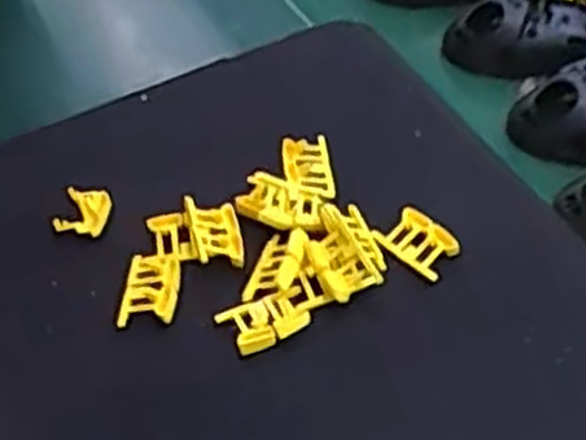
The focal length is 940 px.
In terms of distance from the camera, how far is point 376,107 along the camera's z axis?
0.553 meters

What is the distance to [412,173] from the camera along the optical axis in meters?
0.541

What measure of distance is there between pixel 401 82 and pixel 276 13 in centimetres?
20.7

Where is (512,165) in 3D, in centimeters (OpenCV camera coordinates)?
(13.0, -3.2, 54.6)

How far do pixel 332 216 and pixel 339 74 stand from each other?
123 millimetres

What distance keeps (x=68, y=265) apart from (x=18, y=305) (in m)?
0.032

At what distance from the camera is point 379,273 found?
469 millimetres

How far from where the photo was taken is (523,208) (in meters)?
0.516

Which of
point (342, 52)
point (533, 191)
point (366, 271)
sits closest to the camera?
point (366, 271)

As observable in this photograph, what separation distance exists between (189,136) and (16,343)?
16.0 cm

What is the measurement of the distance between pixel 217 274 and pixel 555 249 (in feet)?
0.585

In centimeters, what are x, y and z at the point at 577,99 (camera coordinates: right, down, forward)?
(16.5, -7.0, 53.5)

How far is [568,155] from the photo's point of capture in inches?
21.43

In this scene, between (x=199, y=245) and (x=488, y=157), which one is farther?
(x=488, y=157)

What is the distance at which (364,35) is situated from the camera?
1.915 feet

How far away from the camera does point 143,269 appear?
0.483 meters

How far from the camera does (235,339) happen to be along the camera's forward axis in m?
0.454

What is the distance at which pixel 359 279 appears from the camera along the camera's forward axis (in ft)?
1.530

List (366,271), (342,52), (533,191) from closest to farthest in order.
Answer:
(366,271), (533,191), (342,52)

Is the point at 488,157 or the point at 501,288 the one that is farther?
the point at 488,157

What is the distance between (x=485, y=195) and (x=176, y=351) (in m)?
0.194

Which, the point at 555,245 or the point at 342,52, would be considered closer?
the point at 555,245

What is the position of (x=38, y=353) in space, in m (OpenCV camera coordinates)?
(-0.122, 0.064, 0.457)
